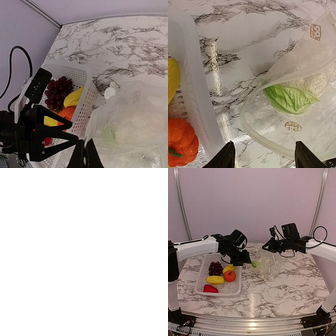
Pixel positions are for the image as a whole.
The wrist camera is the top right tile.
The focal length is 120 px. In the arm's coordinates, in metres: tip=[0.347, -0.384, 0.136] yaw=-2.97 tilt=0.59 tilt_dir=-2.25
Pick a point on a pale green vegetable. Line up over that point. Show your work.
Pale green vegetable: pixel (293, 99)
Going straight down, the gripper lands at: (232, 112)
Offset right in the image ≈ 0.048 m
Offset up in the image ≈ 0.034 m
Image right, in the arm's axes = (cos(yaw), sin(yaw)) = (cos(-2.97), sin(-2.97)) = (-0.985, -0.171)
Image up, in the arm's axes = (-sin(yaw), cos(yaw)) = (0.171, -0.985)
Move = offset right * image right + offset up * image up = 0.048 * (-0.985, -0.171) + 0.034 * (0.171, -0.985) = (-0.041, -0.042) m
Goal = tip + move = (0.347, -0.384) + (-0.041, -0.042) = (0.306, -0.426) m
Length of the move = sqrt((-0.041)^2 + (-0.042)^2) = 0.059 m
Lined up already (within 0.02 m)? 0.059 >= 0.02, so no
